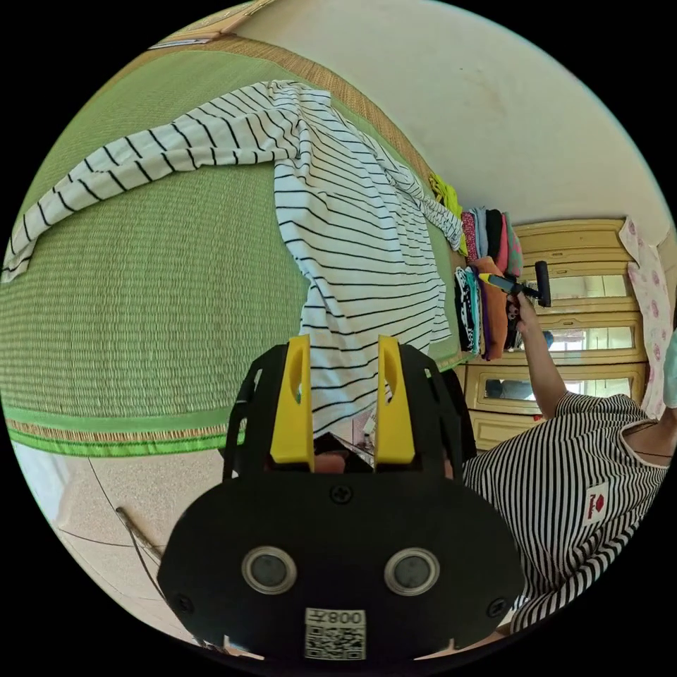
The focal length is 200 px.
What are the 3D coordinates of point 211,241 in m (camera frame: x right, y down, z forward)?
(-0.138, -0.111, 0.169)

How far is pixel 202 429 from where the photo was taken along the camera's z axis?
155 mm

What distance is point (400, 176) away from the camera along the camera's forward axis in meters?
0.415

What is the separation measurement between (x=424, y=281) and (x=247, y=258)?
0.471 meters

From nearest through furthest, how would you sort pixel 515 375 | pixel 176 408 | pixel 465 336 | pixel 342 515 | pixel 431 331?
1. pixel 342 515
2. pixel 176 408
3. pixel 431 331
4. pixel 465 336
5. pixel 515 375

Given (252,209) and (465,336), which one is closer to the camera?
(252,209)

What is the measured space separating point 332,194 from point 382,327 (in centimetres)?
25.7

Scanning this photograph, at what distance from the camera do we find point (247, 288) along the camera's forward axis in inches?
7.83

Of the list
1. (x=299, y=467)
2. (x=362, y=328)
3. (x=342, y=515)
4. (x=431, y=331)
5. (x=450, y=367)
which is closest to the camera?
(x=342, y=515)

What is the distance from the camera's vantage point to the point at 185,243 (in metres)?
0.150

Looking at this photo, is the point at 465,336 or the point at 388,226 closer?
the point at 388,226

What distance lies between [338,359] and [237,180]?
0.279 meters

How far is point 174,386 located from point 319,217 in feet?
0.935

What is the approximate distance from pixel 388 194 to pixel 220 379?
0.511 m

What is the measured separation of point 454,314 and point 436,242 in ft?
1.024

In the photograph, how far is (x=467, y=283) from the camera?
0.813 metres

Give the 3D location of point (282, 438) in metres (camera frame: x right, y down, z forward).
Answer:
(-0.021, 0.034, 0.067)

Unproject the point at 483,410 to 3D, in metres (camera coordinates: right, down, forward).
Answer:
(1.335, 0.607, 1.507)

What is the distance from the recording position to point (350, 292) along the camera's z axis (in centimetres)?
30.8

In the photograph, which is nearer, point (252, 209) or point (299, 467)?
point (299, 467)

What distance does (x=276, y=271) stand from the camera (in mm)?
224

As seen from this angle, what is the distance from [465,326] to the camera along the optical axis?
2.642 feet

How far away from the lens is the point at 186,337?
0.153m
